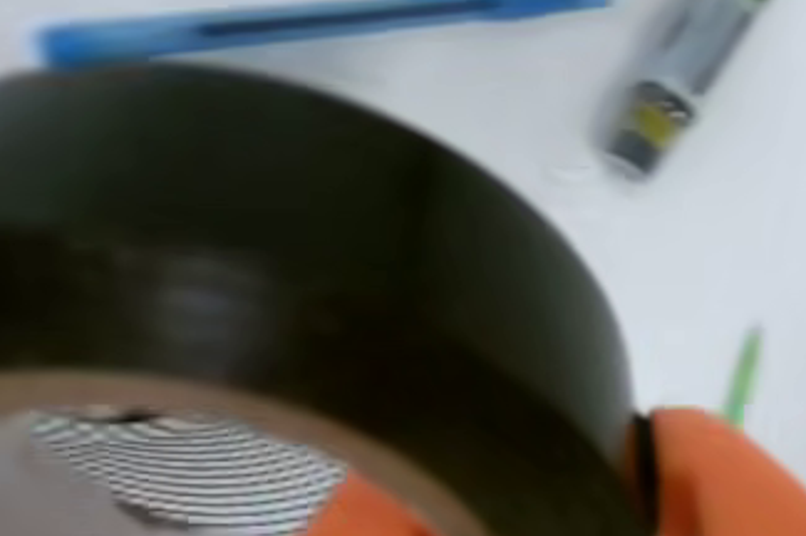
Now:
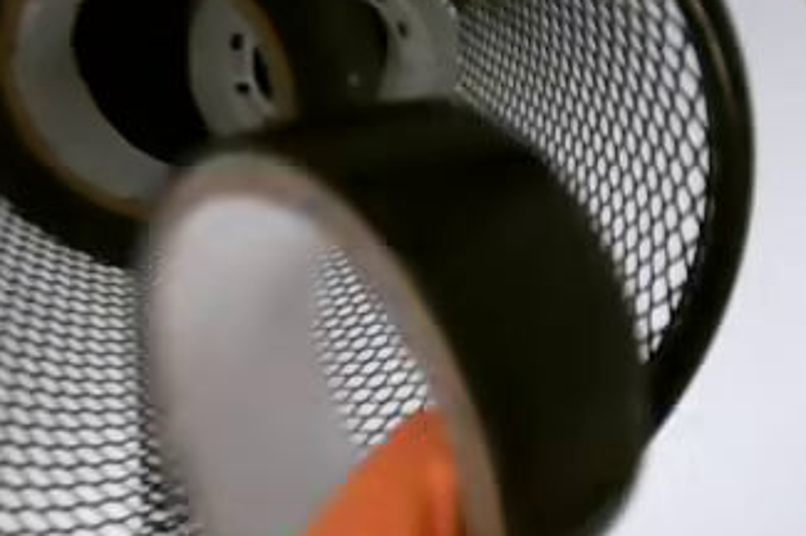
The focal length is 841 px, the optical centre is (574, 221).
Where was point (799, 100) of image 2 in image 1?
[606, 264]
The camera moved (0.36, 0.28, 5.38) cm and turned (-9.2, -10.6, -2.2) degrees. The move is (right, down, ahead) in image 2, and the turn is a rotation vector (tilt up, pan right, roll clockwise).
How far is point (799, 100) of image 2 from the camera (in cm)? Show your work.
Same point in image 1: (606, 264)
Lens distortion: small
With the camera's turn undone = (606, 264) rotated by (9.2, 10.6, 2.2) degrees = (766, 132)
Shift in x = 766 - 799 = -33 px
Pixels from centre = 766 - 574 = 192 px
Depth = (focal length * move right - pixels from centre * move ahead) / shift = (841 * 0.36 - 192 * 5.38) / (-33) = (302.76 - 1032.96) / (-33) = -730.2 / (-33) = 22.1 cm
